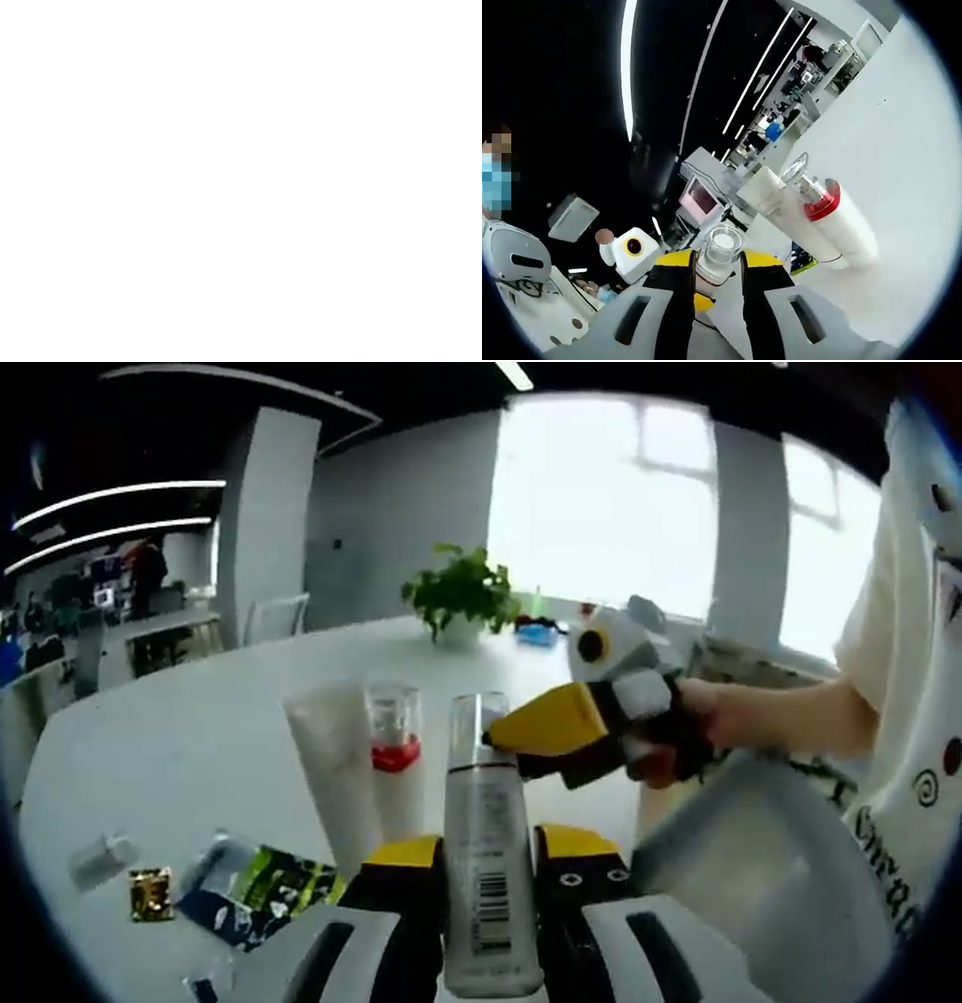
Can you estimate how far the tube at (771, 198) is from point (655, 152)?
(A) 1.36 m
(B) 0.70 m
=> B
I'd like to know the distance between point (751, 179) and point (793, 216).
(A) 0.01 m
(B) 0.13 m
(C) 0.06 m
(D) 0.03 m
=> C
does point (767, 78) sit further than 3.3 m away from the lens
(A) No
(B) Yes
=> B
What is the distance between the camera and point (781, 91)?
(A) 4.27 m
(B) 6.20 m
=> A
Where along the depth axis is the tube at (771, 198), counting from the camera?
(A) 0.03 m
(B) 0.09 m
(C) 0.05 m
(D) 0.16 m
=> D
